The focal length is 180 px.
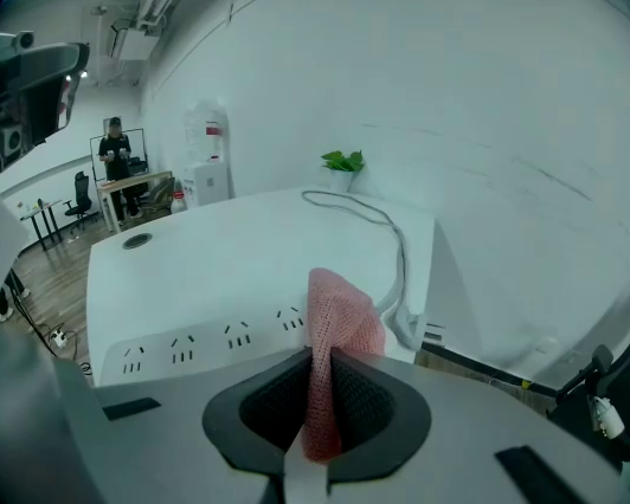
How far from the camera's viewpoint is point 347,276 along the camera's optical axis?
248mm

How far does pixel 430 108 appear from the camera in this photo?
1.644ft

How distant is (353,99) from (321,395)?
96.1 cm

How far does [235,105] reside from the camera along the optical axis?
41.56 inches

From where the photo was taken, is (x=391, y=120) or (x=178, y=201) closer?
(x=391, y=120)

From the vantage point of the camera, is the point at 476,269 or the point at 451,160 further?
the point at 476,269

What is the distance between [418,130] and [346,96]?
362 millimetres

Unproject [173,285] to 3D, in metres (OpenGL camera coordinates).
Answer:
(-0.186, -0.042, -0.202)

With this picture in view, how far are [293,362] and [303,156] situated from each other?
1006 mm

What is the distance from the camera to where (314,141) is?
83.8 centimetres

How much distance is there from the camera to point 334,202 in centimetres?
60.7

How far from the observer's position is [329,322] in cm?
10.4

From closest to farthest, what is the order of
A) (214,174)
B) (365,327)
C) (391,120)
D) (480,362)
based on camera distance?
(365,327), (391,120), (480,362), (214,174)

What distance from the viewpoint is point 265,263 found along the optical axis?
264 millimetres

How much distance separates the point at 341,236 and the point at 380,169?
526mm

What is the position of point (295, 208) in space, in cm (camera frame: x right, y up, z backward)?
(-5.7, 12.4, -50.8)

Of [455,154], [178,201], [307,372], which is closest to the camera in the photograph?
[307,372]

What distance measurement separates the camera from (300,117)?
83.0 centimetres

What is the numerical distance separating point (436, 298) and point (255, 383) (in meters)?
0.953

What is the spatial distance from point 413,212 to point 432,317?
589 mm

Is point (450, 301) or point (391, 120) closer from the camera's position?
point (391, 120)

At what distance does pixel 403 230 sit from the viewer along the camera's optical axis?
43.2 cm

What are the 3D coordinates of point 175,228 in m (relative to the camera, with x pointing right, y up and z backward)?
(-0.311, 0.053, -0.349)
